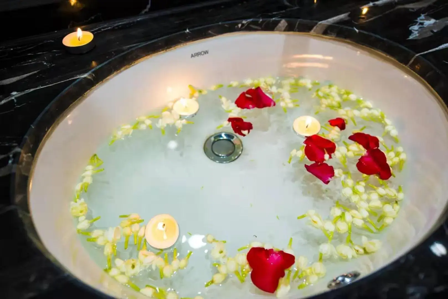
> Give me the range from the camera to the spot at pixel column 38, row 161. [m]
0.547
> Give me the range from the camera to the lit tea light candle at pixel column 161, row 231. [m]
0.554
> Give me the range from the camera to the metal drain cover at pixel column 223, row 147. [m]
0.658
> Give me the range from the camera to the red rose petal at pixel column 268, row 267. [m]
0.504
